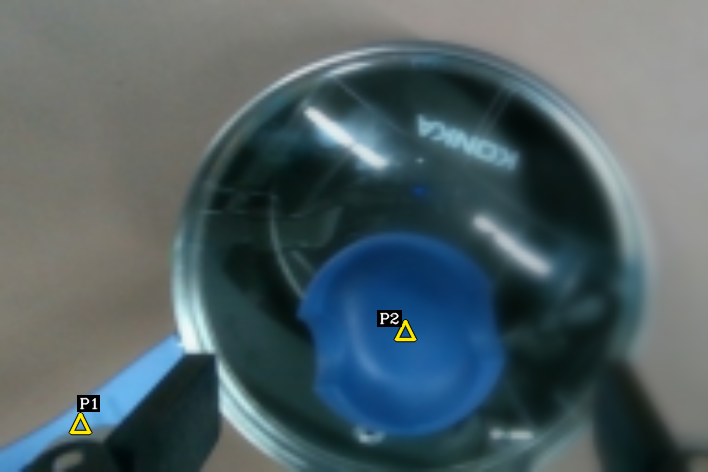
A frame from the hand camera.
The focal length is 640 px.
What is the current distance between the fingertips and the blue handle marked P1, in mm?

Approx. 150 mm.

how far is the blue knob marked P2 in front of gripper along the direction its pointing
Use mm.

Approx. 23 mm.

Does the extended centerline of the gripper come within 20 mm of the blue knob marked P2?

Yes.

